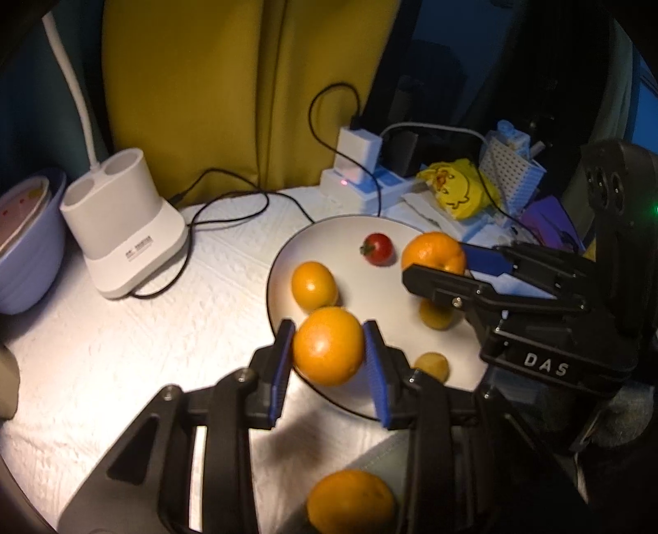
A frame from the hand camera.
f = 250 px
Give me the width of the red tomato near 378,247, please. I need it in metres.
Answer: Somewhere near 0.029 m.
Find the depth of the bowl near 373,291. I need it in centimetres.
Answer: Estimated at 20.4 cm.
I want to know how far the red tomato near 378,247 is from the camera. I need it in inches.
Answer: The depth is 8.3 in.
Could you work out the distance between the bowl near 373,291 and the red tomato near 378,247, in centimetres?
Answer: Around 3.8 cm.
